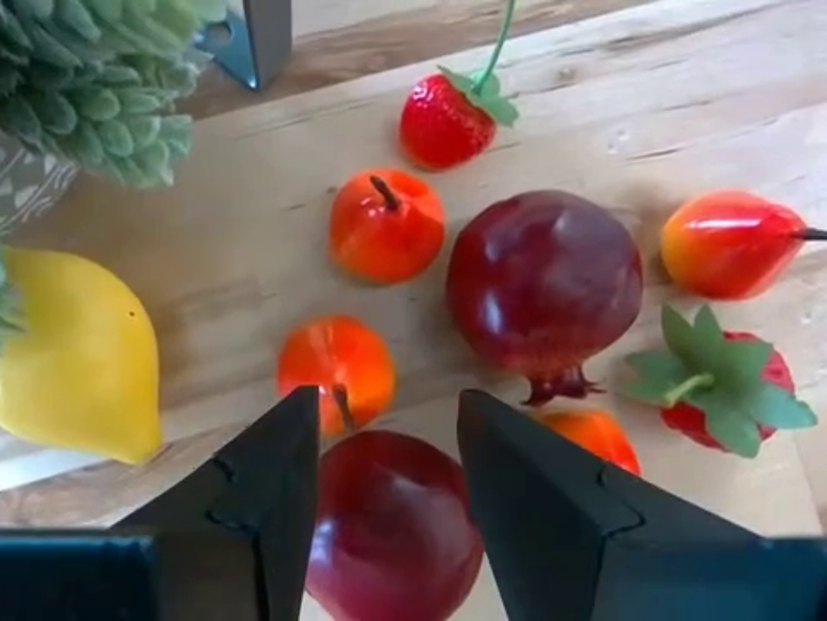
1. Along the approach direction, how far is the dark red fruit @ (395, 516) past the fingertips?
9 mm.
2. Is the pomegranate @ (545, 275) sitting left or right of the fingertips?
Options: right | left
right
3. How much left-right adjustment before the fingers are lined up with the dark red fruit @ (395, 516)?
Right 4 mm.
4. How far ahead of the fingertips, in the direction they point, is the pomegranate @ (545, 275)?
Options: 19 mm | 48 mm | 12 mm | 31 mm
31 mm
5. How far is the lemon @ (76, 352) laterally from where the fingertips are?
Options: left 72 mm | right 72 mm
left 72 mm
